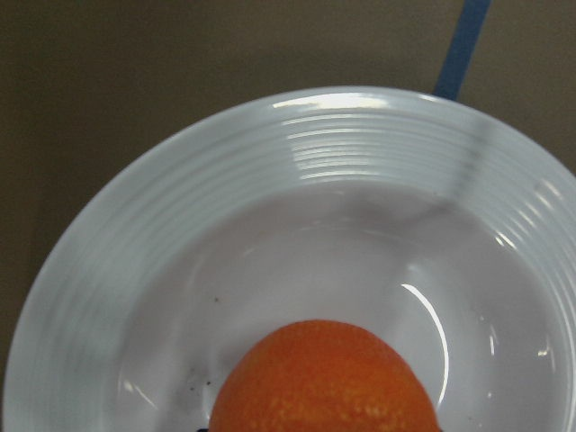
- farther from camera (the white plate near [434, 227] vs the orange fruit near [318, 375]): the white plate
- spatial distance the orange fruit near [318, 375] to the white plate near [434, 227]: 0.07 m
